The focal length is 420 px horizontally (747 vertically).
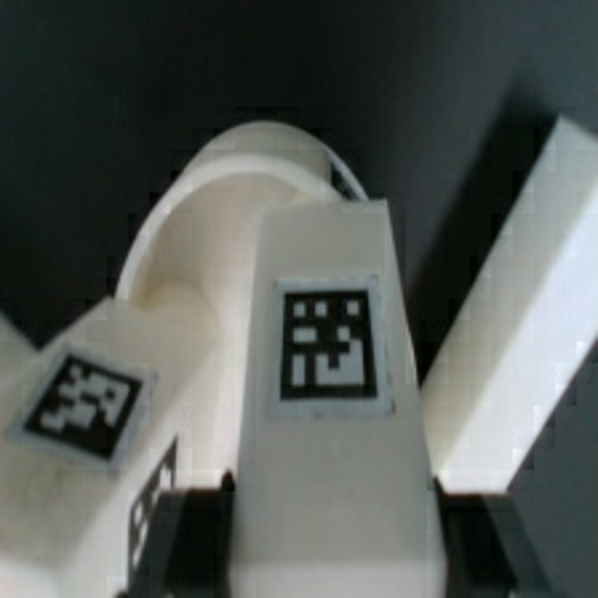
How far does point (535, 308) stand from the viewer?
0.411 feet

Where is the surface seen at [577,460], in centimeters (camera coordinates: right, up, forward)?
(11.1, -3.8, 17.0)

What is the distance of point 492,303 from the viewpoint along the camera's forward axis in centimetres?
14.2

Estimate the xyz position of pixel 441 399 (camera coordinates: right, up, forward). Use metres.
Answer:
(0.049, -0.021, 0.149)

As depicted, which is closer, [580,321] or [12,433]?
[12,433]

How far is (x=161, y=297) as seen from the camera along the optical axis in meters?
0.143

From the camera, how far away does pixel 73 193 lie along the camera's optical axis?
0.503 feet

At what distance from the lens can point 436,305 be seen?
15.8cm

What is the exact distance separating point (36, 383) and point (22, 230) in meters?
0.073

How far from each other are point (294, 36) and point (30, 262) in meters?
0.110

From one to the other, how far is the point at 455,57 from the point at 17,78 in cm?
14.9

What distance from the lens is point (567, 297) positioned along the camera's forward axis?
12.4 cm

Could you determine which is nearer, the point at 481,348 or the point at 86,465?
the point at 86,465

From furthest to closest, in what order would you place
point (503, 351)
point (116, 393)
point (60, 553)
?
1. point (503, 351)
2. point (116, 393)
3. point (60, 553)

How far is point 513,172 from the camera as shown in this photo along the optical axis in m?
0.147

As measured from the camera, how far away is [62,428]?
9.6 centimetres

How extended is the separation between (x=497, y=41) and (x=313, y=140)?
63mm

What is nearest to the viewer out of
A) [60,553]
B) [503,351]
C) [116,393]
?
[60,553]

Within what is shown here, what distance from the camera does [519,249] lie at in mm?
139

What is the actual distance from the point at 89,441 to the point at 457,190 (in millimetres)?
122

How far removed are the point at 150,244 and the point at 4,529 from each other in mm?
62

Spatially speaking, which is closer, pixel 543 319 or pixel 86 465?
pixel 86 465

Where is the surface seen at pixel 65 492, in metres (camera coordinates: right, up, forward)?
(-0.048, -0.023, 0.086)
